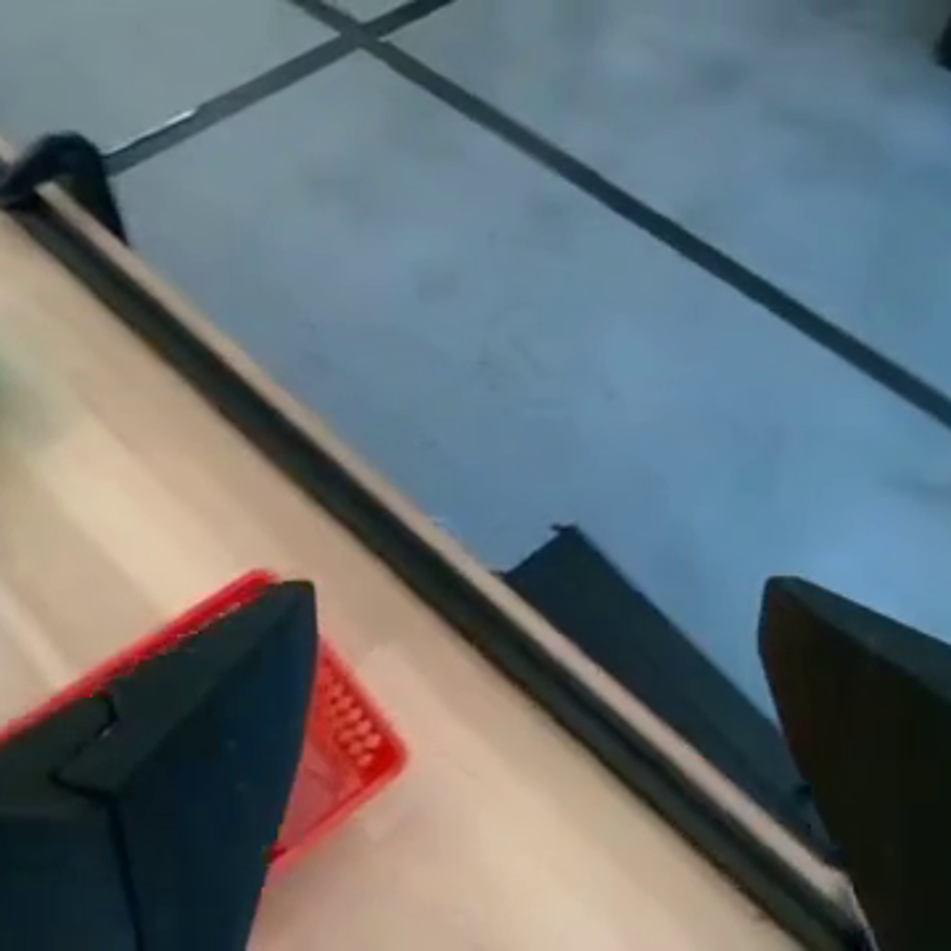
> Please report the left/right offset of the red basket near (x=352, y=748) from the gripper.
Left by 6.5 centimeters
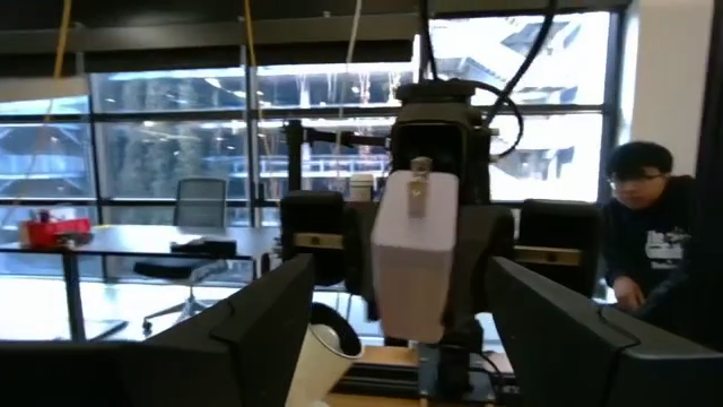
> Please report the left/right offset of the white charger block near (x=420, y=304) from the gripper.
Right by 1.1 centimeters
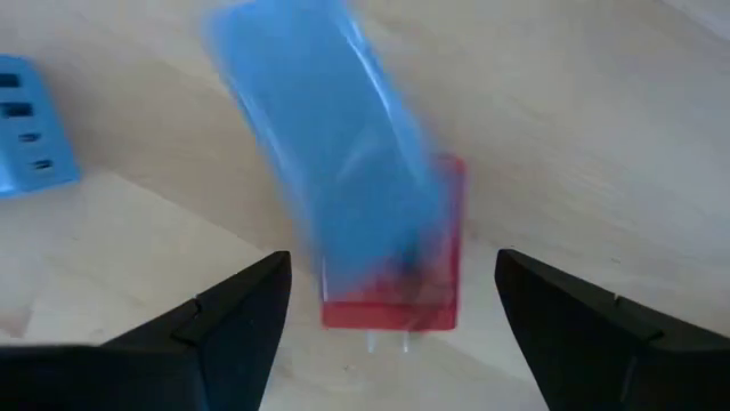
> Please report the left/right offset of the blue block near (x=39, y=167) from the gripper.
Left by 12.2 centimeters
